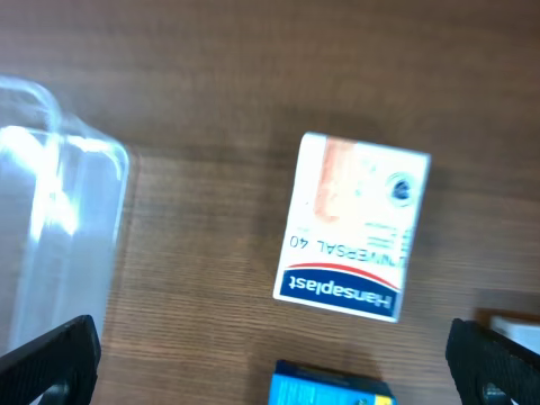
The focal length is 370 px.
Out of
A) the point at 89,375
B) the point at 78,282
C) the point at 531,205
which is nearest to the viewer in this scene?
the point at 89,375

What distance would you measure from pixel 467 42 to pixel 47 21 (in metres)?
0.32

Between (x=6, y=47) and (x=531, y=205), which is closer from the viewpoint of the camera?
(x=531, y=205)

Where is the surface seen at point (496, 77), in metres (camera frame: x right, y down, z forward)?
(0.165, -0.091, 0.258)

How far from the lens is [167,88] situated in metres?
0.28

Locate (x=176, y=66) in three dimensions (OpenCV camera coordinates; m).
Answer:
(-0.071, -0.102, 0.277)

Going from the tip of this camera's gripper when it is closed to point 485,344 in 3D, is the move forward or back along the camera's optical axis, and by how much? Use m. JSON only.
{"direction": "back", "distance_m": 0.017}

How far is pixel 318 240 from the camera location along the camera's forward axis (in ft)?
0.74

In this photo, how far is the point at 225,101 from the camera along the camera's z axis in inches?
10.76

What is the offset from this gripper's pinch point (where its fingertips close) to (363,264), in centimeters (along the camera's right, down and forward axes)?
(5.5, 0.4, 12.7)

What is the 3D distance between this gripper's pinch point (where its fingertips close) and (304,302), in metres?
0.14

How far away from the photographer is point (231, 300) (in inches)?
10.57

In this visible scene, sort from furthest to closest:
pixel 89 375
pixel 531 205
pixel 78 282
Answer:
pixel 78 282
pixel 531 205
pixel 89 375

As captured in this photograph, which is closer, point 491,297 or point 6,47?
point 491,297

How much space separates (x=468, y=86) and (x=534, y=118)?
5.3cm

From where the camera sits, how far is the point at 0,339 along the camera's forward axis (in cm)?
28.2

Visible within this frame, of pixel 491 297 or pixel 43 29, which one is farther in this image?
pixel 43 29

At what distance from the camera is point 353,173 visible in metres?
0.22

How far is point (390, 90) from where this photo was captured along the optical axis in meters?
0.26

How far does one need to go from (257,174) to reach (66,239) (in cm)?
15.2

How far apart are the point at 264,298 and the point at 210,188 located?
0.09 m

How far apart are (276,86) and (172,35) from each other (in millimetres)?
89

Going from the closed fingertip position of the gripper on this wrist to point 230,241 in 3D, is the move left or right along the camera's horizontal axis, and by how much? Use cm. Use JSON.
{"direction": "left", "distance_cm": 3.2}

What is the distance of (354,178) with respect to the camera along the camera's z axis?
22.4 cm

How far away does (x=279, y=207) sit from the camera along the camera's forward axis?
0.27m

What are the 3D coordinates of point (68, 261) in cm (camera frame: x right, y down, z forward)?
(-15.2, 4.5, 27.9)
